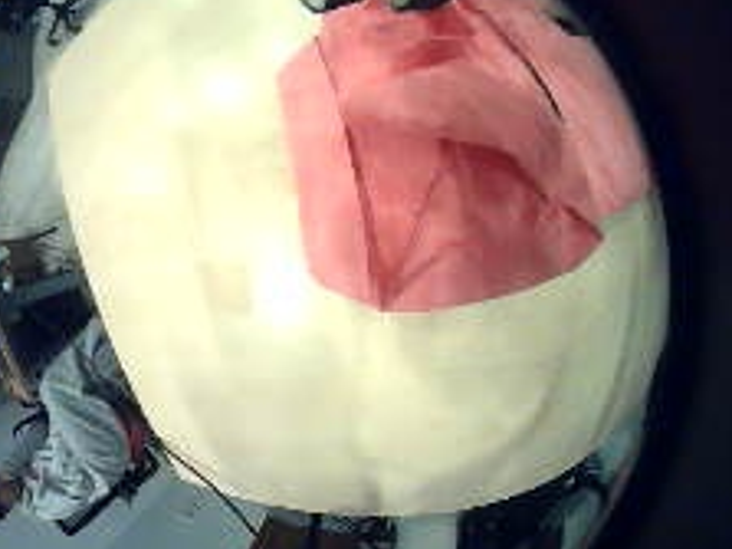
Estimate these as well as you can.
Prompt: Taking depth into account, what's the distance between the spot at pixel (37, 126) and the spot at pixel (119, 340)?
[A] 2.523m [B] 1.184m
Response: A

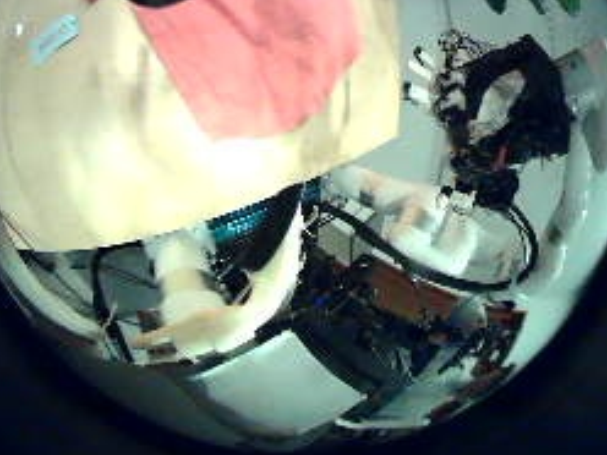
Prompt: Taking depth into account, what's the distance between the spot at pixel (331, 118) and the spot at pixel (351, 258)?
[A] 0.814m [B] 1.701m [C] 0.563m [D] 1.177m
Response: D

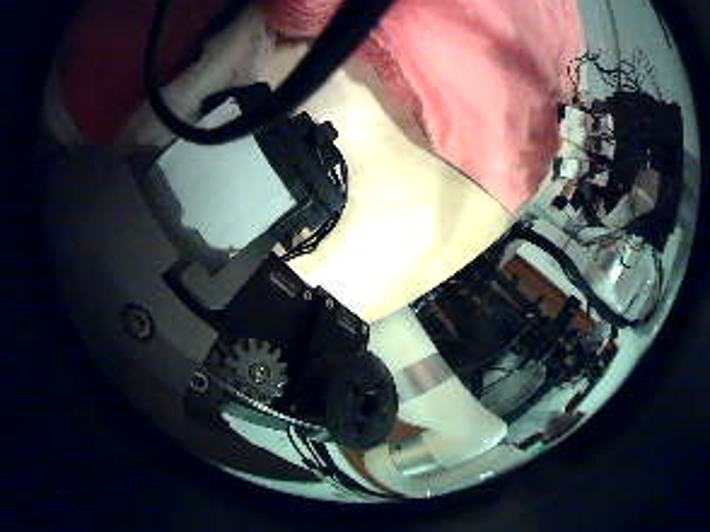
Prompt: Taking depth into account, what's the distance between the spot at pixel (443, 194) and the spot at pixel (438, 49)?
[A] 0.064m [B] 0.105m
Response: B

